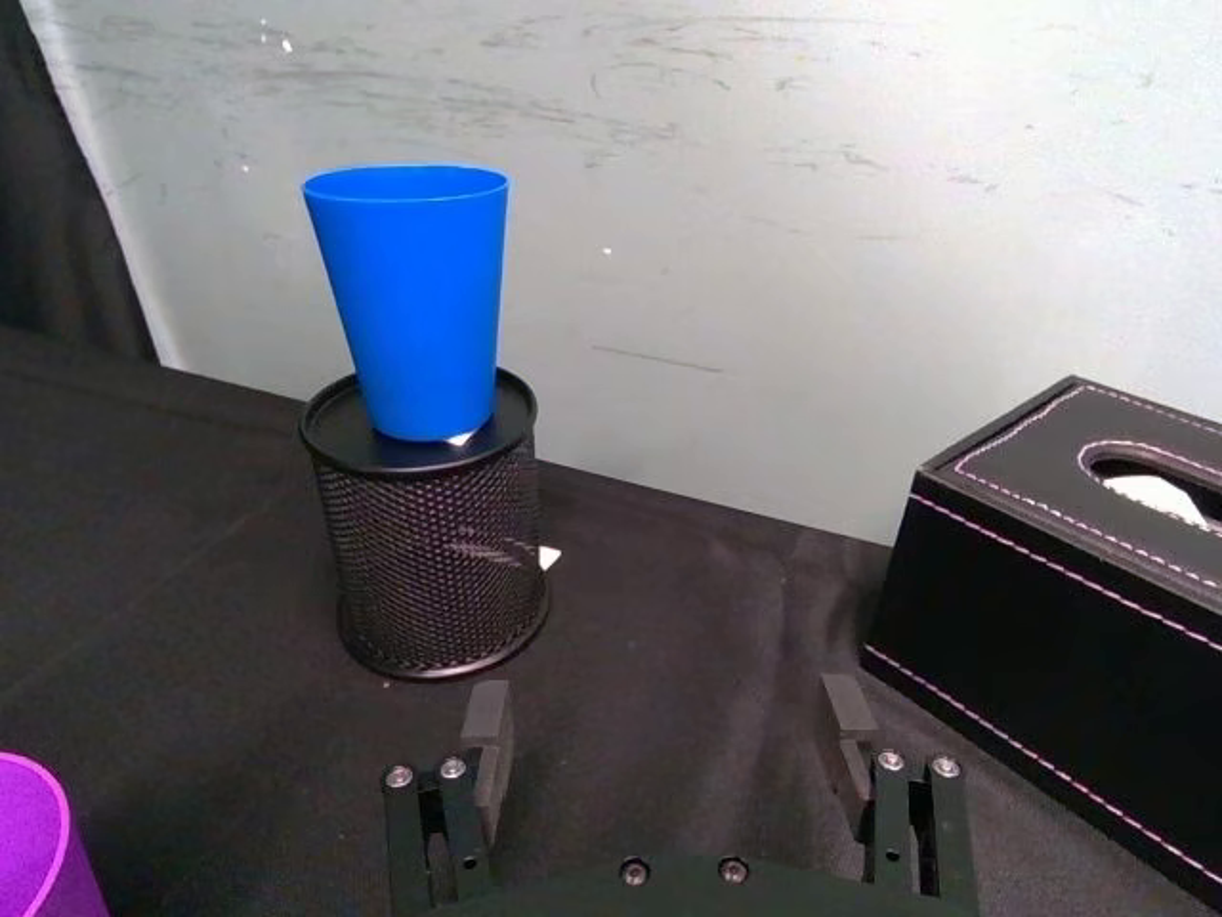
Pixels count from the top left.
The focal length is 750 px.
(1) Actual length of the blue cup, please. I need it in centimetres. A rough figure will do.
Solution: roughly 9 centimetres
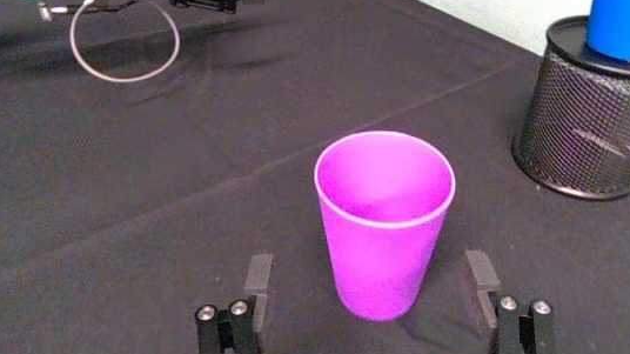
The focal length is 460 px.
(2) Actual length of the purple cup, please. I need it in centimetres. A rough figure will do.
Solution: roughly 9 centimetres
